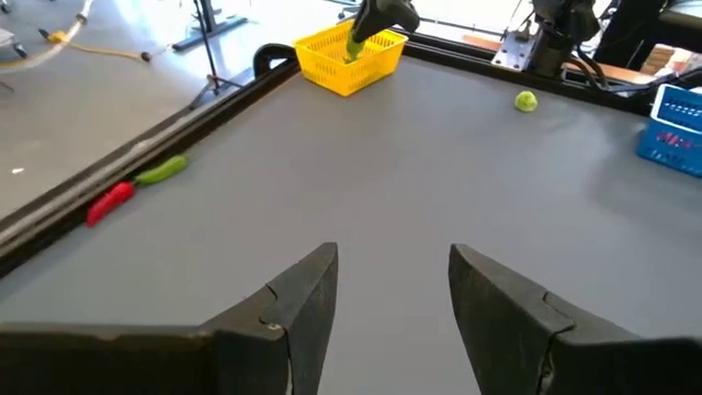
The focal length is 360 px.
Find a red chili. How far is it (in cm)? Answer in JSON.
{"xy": [121, 193], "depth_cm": 35.0}
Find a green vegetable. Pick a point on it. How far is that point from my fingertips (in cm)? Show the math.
Where the fingertips would meet: at (387, 263), depth ≈ 11.0 cm
Green vegetable: at (173, 165), depth ≈ 38.5 cm
Ahead = object depth - fingertip depth = 38.5 - 11.0 = 27.5 cm
Right of the fingertips ≈ -20.6 cm
Down from the fingertips ≈ -5.8 cm
Distance = √(ahead² + right² + down²) = √(27.5² + (-20.6)² + (-5.8)²) = 34.8 cm
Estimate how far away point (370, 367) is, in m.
0.258
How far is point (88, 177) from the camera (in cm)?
159.3
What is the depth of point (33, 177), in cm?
157.0
